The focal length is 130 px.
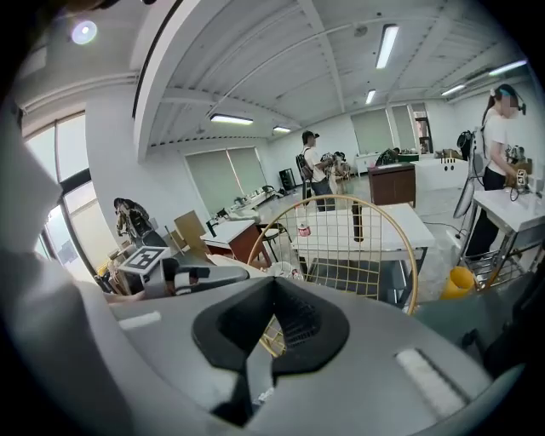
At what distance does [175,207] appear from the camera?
2866mm

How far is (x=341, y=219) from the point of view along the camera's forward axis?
0.724m

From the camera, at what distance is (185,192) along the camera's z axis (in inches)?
121.24

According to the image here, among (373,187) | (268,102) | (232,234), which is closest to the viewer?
(232,234)

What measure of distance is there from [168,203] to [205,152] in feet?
6.453

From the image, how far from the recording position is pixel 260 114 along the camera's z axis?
302.7 centimetres

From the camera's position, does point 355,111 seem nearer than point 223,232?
No

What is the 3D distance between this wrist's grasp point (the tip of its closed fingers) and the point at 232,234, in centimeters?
113.1

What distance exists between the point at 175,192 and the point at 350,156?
240.09 inches

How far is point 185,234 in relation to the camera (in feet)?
9.406

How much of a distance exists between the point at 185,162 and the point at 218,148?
1326 mm

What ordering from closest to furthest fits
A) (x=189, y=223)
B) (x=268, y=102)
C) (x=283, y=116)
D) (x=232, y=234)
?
(x=232, y=234) → (x=268, y=102) → (x=189, y=223) → (x=283, y=116)

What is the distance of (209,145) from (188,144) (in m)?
0.741

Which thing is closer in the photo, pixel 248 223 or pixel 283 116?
pixel 248 223

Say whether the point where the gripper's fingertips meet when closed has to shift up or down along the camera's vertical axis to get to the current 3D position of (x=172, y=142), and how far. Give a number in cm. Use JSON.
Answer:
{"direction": "up", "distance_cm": 201.2}

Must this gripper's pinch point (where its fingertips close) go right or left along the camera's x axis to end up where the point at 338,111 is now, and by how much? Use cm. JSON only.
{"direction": "right", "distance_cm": 241.6}

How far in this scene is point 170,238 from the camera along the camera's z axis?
2.507 m

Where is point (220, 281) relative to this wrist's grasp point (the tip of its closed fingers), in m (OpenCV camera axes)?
(-0.057, 0.024, 0.029)

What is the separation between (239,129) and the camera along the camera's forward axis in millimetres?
3728

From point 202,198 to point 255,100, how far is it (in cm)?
297.3

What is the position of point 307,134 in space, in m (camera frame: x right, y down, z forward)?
(0.524, -1.313, 1.818)

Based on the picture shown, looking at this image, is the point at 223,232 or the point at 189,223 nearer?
the point at 223,232

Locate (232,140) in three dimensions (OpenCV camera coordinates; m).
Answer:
(-1.617, -2.890, 4.390)

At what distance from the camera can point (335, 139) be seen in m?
4.412

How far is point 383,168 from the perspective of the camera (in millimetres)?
1564

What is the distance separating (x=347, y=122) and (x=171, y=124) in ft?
18.361

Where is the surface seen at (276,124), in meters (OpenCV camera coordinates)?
(0.048, -3.449, 4.246)
